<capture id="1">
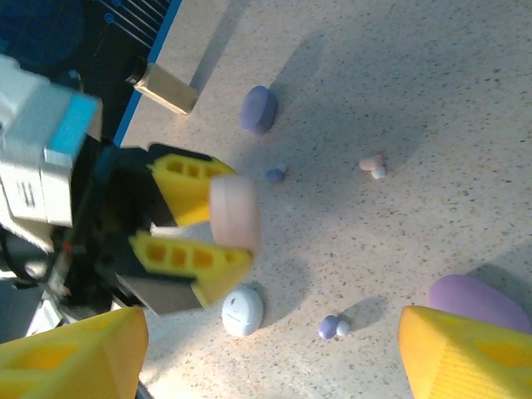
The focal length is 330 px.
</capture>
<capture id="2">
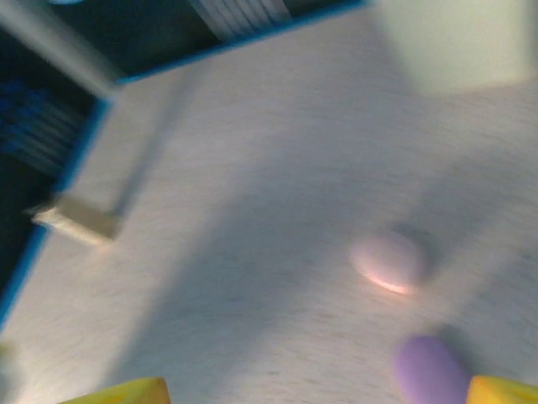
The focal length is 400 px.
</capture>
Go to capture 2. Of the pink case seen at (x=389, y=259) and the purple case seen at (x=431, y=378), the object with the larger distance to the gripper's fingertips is the pink case.
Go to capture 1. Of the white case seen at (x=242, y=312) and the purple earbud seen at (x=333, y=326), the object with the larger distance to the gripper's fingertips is the white case.
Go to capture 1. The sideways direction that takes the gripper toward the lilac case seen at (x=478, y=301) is right.
